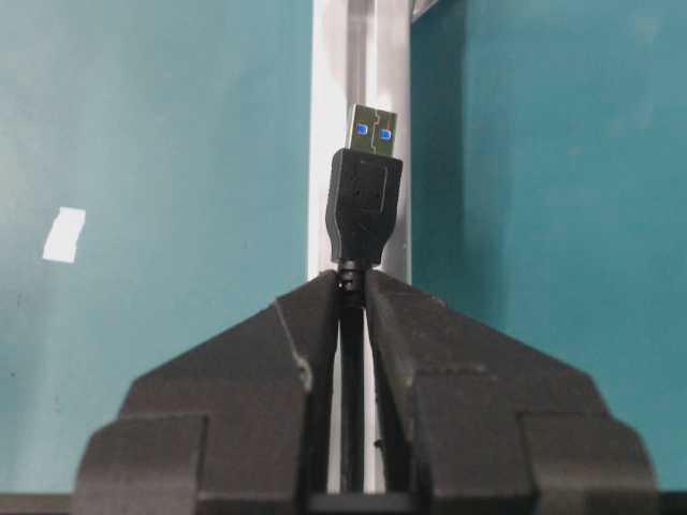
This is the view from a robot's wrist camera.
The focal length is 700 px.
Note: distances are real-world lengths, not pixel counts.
Prompt: Please determine how far apart point 584,175 and point 222,21 are.
Response: about 134 millimeters

Prompt: Please determine how far apart point 354,88 and point 565,305 are.
Response: about 95 millimeters

Prompt: Please determine how far apart point 448,422 and point 53,18 are.
Response: about 226 millimeters

Prompt: Which is the more distant of point 165,401 and point 222,21?
Response: point 222,21

Prompt: Looking at this photo, what's the depth of point 565,305?
Response: about 222 millimeters

Prompt: I need the depth offset of point 354,88 relative to point 448,422, please.
Response: about 138 millimeters

Prompt: In this picture, how far from the camera is point 53,18?
Response: about 243 millimeters

Prompt: What distance is point 584,175 from the camera at?
Response: about 231 millimeters

